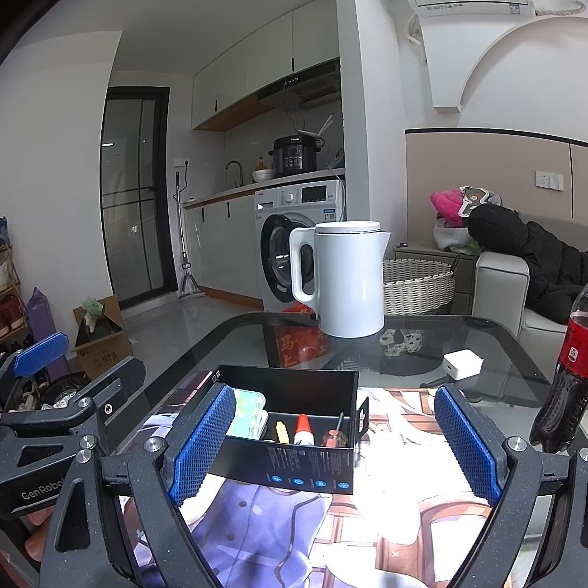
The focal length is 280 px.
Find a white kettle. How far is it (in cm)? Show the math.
Location: (346, 301)
Opposite edges: (339, 221), (339, 337)
Span in the image = 337 - 221 = 116 px
Physical span ≈ 22.8 cm
Distance from the camera = focal length * physical span / span in the image = 280 * 22.8 / 116 = 55.0 cm
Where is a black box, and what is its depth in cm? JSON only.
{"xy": [318, 395], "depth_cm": 32.4}
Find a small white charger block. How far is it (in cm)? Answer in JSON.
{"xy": [462, 364], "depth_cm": 40.2}
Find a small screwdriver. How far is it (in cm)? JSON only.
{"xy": [334, 438], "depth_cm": 27.0}
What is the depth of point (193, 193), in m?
2.251
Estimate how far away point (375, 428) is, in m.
0.315
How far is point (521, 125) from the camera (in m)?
1.046
